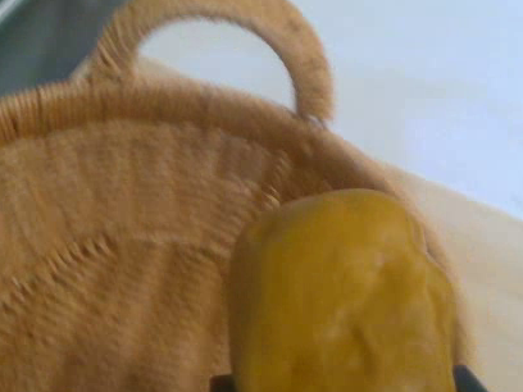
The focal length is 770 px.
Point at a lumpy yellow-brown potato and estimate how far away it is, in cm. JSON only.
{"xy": [345, 347], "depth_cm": 15.4}
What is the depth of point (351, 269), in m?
0.159
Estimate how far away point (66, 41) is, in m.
0.609
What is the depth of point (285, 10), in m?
0.317
